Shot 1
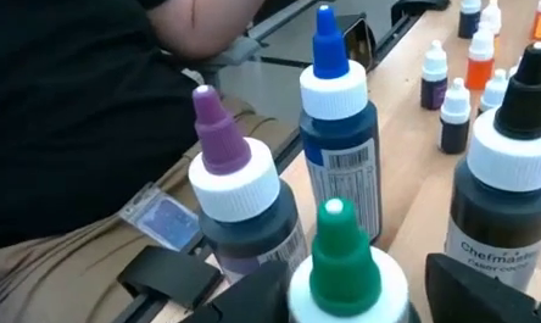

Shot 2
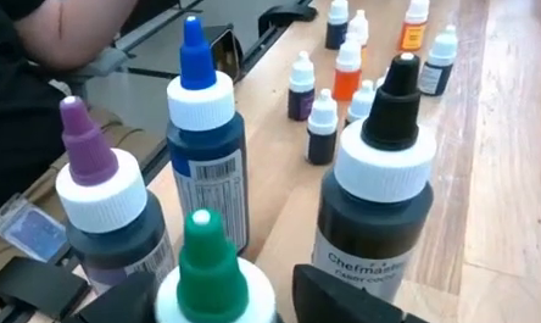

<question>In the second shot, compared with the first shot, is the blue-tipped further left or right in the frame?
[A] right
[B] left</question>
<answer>[B] left</answer>
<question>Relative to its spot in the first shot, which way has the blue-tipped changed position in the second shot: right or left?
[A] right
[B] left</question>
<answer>[B] left</answer>
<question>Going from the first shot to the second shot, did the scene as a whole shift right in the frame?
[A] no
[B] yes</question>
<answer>[A] no</answer>
